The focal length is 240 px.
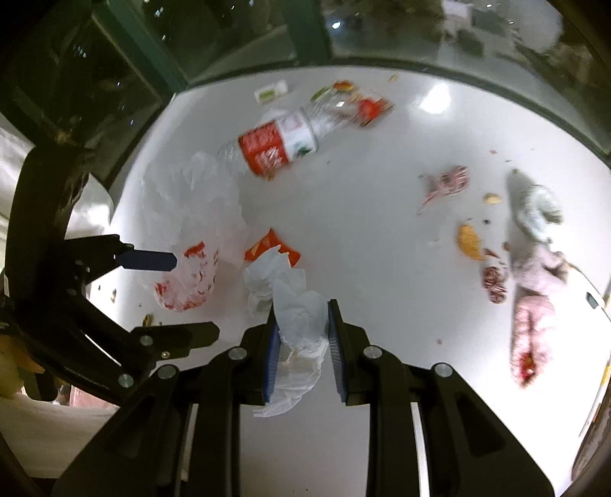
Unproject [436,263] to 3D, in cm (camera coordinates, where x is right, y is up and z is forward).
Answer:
(10.8, -0.9, 16.7)

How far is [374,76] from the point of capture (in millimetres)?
272

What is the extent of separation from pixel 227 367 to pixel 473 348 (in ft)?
0.57

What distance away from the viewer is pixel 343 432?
0.14m

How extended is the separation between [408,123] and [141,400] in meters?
0.32

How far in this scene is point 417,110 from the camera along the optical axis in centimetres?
23.0

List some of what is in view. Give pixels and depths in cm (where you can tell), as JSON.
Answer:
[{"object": "red-labelled bottle", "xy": [283, 145]}, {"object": "crumpled white tissue", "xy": [298, 325]}, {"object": "orange wrapper", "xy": [269, 240]}, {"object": "chip", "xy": [470, 241], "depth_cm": 16.8}, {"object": "thin plastic bag", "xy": [199, 229]}, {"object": "white table", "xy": [363, 237], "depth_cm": 18.5}]

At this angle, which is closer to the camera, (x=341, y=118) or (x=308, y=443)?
(x=308, y=443)

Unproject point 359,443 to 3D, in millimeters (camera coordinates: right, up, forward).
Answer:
(44, -145, 130)

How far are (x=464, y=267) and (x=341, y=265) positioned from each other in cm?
10.6

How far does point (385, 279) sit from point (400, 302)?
0.02m

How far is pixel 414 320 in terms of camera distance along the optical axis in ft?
0.51

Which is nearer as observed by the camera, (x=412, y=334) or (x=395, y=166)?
(x=412, y=334)

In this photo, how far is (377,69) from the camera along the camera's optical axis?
0.923 feet

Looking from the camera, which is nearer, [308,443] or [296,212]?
[308,443]

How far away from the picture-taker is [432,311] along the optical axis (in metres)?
0.15

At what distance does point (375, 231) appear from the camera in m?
0.18

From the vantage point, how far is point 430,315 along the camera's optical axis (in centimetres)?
15.3
